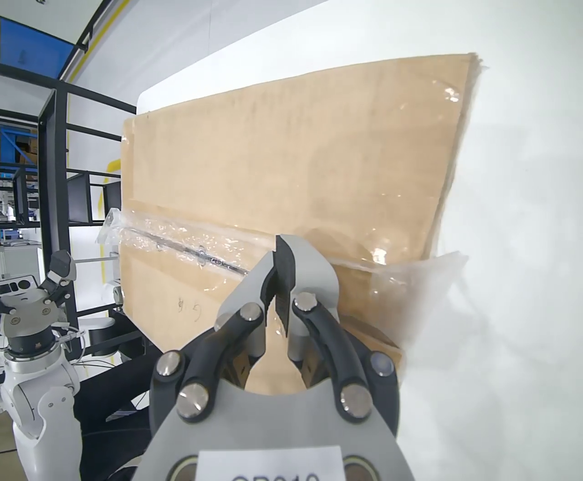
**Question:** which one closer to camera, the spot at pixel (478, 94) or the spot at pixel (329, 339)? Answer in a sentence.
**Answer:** It looks like the spot at pixel (329, 339) is nearer.

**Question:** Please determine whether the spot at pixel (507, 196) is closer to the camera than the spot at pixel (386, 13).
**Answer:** Yes.

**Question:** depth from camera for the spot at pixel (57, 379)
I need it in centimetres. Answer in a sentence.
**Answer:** That's 34.5 centimeters.

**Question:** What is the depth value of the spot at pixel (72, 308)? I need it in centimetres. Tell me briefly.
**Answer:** Roughly 63.4 centimeters from the viewpoint.

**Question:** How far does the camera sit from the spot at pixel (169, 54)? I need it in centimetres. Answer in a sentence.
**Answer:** That's 135.9 centimeters.

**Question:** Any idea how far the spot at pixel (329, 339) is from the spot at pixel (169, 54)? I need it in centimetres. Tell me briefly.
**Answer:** Best guess: 195.9 centimeters.

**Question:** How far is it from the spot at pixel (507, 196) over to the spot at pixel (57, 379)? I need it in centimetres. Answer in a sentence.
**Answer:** That's roughly 66.1 centimeters.

